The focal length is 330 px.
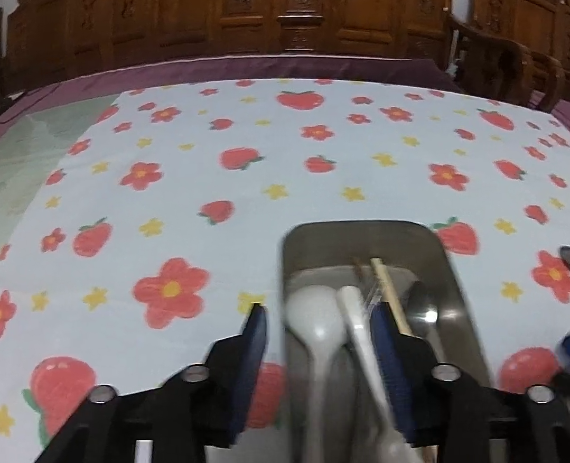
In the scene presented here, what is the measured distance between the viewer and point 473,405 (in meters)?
0.06

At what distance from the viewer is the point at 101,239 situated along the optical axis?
0.998 feet

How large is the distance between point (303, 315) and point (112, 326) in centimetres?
16.0

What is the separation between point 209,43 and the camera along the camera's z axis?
3.533ft

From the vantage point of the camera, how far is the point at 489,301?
0.24 metres

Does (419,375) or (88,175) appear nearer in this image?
(419,375)

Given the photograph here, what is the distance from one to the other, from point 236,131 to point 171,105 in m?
0.17

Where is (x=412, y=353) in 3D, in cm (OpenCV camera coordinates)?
(3.6, 3.5, 8.3)

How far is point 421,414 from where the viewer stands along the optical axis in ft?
0.21

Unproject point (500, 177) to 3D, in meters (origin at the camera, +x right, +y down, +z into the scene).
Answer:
(0.294, -0.076, 0.372)

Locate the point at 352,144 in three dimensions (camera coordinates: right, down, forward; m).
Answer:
(0.088, -0.117, 0.416)

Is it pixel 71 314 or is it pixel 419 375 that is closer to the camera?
pixel 419 375

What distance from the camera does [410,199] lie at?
33.8 cm

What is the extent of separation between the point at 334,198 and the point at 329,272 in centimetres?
9.8

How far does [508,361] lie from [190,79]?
1037 mm

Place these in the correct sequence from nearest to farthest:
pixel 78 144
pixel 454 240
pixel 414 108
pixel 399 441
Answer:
pixel 399 441 → pixel 454 240 → pixel 78 144 → pixel 414 108

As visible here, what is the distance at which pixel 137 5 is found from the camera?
98.4 cm

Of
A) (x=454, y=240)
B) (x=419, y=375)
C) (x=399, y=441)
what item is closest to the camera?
(x=419, y=375)

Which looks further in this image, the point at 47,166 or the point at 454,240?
the point at 47,166

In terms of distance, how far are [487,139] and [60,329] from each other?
0.63m

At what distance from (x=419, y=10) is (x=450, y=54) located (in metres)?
0.22

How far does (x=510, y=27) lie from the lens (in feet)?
3.05

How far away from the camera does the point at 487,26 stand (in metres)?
0.95
